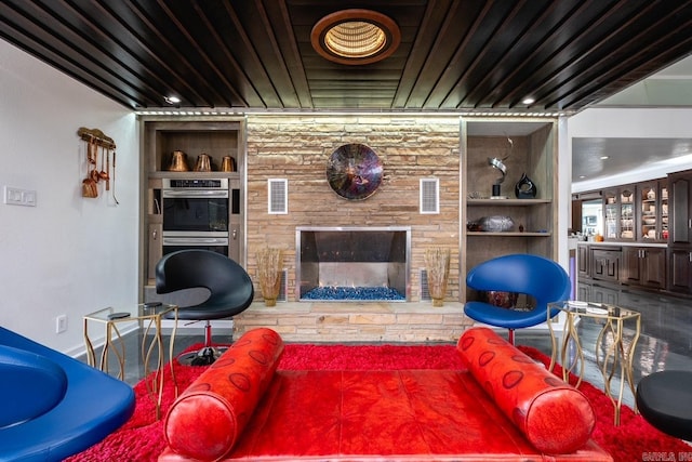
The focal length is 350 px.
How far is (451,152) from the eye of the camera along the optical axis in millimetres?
3947

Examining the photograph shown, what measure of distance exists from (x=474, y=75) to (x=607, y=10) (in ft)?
3.17

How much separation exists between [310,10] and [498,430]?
234cm

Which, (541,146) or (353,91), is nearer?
(353,91)

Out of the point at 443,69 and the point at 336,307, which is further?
the point at 336,307

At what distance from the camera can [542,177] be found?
407cm

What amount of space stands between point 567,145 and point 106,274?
510cm

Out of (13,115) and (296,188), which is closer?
(13,115)

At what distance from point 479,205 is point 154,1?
372 centimetres

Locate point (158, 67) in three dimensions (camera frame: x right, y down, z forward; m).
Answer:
(-1.52, -1.33, 2.81)

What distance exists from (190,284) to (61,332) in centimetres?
107

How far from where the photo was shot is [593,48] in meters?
2.51

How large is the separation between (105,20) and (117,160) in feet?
5.62

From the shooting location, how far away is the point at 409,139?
3.95m

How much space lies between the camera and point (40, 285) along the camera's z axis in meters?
2.69

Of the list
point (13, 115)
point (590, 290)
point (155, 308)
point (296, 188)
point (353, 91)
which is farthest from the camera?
point (590, 290)

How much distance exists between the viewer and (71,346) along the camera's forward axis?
2980 mm

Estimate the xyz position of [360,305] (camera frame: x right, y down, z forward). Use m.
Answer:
(0.16, 0.80, 3.70)

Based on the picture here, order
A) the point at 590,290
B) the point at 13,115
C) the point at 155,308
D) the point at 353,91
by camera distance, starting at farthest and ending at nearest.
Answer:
the point at 590,290, the point at 353,91, the point at 13,115, the point at 155,308

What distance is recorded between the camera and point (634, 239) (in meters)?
7.31

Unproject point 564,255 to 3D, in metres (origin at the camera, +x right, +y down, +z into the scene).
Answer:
(2.45, 0.28, 3.88)

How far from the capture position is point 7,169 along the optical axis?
243cm

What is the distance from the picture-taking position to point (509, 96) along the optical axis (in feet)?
11.1
